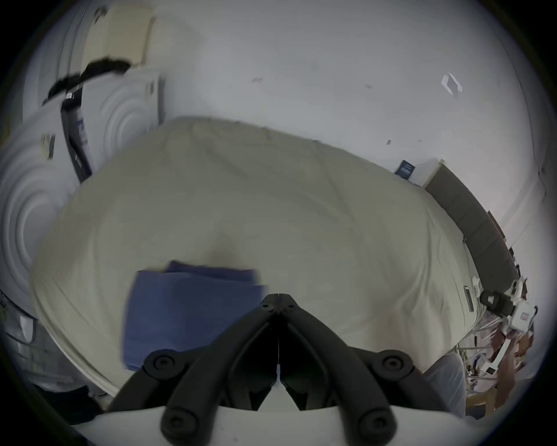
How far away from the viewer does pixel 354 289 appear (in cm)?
29.3

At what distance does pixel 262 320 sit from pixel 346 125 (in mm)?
1136

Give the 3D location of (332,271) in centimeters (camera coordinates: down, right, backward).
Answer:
(9.6, 10.8, -30.8)

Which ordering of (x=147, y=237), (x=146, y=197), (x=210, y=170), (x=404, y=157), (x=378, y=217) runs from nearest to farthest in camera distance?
(x=147, y=237) → (x=146, y=197) → (x=210, y=170) → (x=378, y=217) → (x=404, y=157)

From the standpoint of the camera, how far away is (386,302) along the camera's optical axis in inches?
11.22

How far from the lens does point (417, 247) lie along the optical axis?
1.498 ft

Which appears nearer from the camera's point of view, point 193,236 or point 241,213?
point 193,236

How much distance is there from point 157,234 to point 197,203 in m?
0.112

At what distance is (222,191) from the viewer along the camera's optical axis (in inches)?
14.83

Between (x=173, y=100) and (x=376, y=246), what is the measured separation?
1.356 m

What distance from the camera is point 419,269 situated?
0.386m

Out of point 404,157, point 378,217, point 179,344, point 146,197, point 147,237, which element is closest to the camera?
point 179,344

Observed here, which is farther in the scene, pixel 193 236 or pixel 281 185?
pixel 281 185

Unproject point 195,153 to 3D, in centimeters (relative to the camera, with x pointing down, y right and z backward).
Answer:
(-23.1, -27.2, -46.6)

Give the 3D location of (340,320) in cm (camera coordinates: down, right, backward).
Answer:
(17.0, 10.9, -24.5)

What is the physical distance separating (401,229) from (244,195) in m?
0.550

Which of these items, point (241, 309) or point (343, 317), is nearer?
point (241, 309)

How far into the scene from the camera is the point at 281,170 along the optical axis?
1.669 ft

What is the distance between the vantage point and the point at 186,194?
340 millimetres

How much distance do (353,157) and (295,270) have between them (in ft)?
2.987

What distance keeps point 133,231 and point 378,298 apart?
52.3cm

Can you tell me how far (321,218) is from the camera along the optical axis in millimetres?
403

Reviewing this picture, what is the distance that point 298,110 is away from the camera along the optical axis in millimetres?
835
